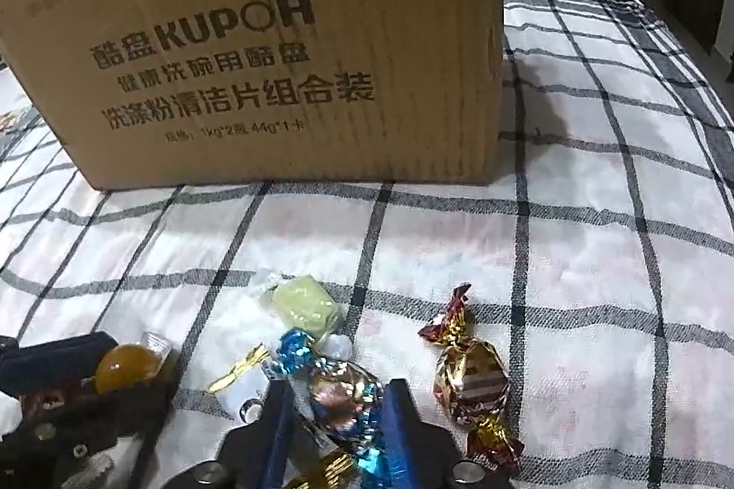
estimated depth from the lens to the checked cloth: 134 mm
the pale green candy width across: 18 mm
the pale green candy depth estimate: 152 mm
